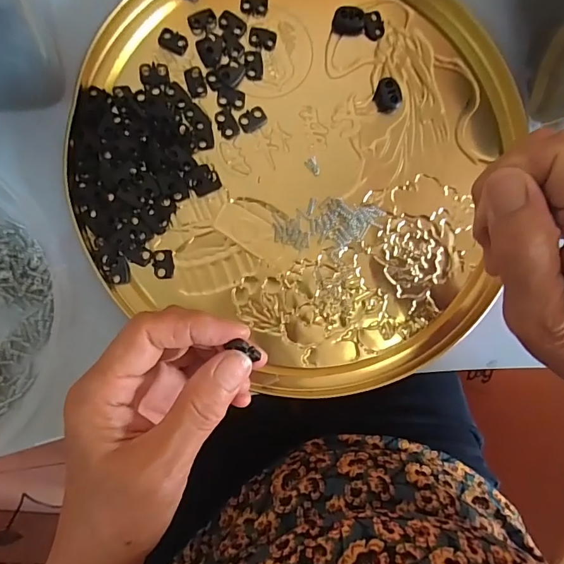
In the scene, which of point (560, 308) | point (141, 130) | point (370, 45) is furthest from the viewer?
point (370, 45)

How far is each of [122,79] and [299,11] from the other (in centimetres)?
12.8

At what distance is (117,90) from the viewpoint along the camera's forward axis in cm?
28.3

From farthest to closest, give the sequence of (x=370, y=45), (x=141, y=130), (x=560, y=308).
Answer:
(x=370, y=45) → (x=141, y=130) → (x=560, y=308)

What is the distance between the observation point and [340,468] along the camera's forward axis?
344mm

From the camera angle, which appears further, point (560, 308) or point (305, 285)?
point (305, 285)

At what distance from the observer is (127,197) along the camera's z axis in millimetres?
277

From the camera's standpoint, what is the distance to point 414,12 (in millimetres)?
314

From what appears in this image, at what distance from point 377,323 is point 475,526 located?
18.7 centimetres

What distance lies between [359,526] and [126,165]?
0.28 m

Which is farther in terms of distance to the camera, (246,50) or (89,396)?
(246,50)

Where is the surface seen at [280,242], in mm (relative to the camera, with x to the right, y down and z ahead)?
(-1, -26, 291)

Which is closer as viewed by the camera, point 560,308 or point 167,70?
point 560,308

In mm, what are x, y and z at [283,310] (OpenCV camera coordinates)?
(1, 19, 289)

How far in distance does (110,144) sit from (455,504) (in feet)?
1.19

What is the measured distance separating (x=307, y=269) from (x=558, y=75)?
0.691ft

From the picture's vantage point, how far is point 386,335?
0.30m

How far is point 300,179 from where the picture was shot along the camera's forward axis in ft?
0.97

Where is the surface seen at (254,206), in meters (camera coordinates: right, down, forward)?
(-0.018, -0.050, 0.292)

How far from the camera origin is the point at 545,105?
0.30 metres

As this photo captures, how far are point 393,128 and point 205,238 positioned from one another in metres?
0.15

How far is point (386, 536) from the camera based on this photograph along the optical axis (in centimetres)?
27.6

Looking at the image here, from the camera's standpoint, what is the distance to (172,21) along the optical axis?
292 millimetres
